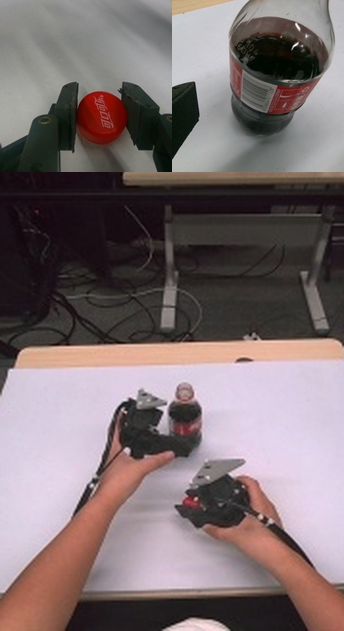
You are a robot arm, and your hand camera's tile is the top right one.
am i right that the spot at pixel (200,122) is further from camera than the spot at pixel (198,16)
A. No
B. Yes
A. No
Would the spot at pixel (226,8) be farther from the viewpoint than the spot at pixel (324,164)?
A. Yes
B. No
A. Yes
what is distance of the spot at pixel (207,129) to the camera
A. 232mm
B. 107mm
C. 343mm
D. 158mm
D. 158mm
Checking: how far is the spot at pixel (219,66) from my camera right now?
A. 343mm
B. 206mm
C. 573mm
B. 206mm
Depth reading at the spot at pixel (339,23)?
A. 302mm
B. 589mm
A. 302mm
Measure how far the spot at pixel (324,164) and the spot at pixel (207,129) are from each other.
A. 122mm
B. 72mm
A. 122mm
